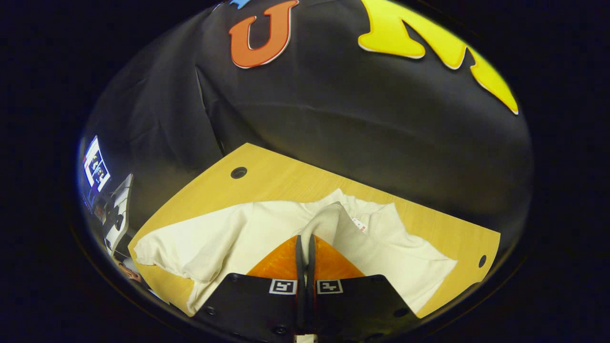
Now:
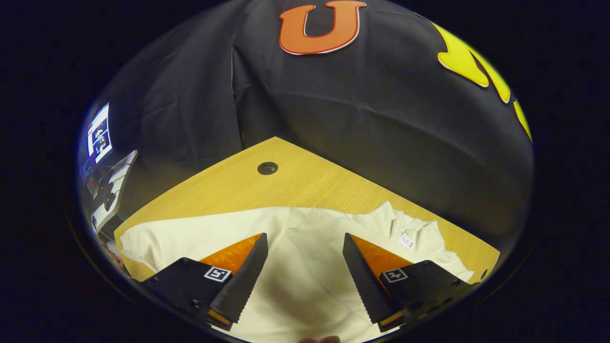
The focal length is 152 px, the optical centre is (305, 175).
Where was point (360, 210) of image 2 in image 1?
[314, 199]
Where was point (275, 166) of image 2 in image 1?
[245, 169]
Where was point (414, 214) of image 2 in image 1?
[371, 198]
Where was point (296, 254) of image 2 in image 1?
[258, 240]
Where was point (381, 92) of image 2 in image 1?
[315, 91]
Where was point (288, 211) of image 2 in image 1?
[252, 205]
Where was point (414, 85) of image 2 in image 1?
[344, 77]
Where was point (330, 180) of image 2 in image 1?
[291, 176]
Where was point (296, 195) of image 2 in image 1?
[260, 193]
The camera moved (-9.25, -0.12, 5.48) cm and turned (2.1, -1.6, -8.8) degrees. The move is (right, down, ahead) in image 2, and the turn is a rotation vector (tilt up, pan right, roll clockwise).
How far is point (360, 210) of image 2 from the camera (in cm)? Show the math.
Same point in image 1: (314, 199)
Lens distortion: too large to triangulate
Depth ≈ 29.5 cm
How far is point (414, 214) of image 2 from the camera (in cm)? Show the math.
Same point in image 1: (371, 198)
Lens distortion: too large to triangulate
Depth ≈ 27.6 cm
